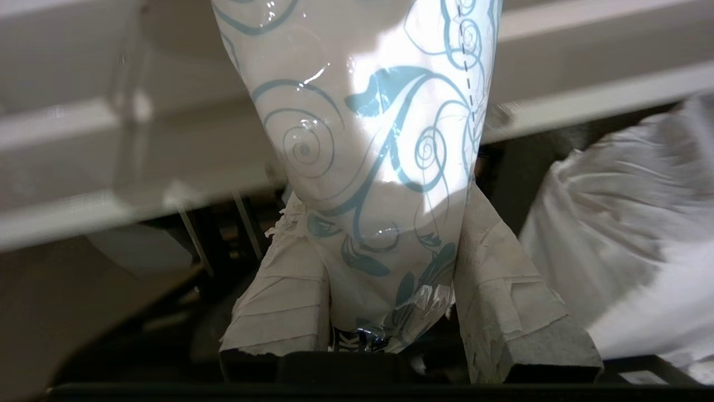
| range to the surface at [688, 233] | 52.4cm |
